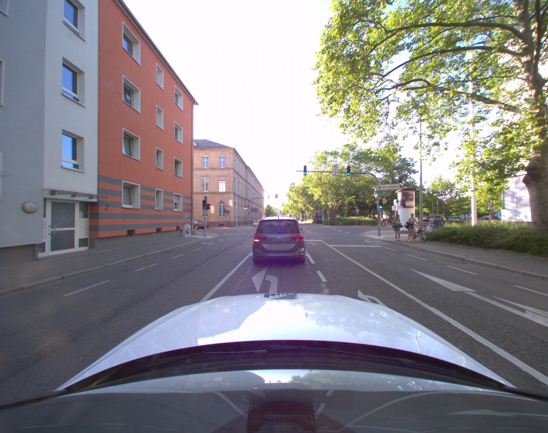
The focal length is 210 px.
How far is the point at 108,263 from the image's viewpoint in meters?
7.22

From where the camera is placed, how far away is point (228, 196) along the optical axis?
35.7 metres

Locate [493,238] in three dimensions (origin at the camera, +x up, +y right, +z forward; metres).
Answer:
(-1.02, 9.76, 9.29)

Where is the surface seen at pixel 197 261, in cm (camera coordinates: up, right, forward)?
(-167, -293, 748)

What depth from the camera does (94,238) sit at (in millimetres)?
9265

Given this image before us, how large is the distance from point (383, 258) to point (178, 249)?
9908mm

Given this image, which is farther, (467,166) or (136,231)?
(467,166)

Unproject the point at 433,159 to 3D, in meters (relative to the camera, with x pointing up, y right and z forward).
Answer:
(3.22, 9.08, 11.93)

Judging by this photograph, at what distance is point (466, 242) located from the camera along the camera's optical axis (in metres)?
10.2

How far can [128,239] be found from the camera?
11.2m

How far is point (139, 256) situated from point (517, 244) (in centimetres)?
1504

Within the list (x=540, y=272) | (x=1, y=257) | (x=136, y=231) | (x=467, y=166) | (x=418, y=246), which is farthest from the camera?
(x=467, y=166)

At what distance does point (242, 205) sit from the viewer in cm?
4417

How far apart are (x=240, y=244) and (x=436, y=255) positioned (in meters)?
9.64

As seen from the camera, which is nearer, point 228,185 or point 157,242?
point 157,242

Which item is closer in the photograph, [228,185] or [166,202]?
[166,202]

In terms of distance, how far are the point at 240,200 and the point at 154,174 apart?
28077mm

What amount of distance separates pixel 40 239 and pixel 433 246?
1681cm

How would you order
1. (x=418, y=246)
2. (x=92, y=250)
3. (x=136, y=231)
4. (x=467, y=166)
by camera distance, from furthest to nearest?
1. (x=467, y=166)
2. (x=136, y=231)
3. (x=418, y=246)
4. (x=92, y=250)

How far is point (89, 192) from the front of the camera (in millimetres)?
8880

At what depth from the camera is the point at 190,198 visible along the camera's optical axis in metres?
18.3

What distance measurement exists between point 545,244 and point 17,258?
1760 cm

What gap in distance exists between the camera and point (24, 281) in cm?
508
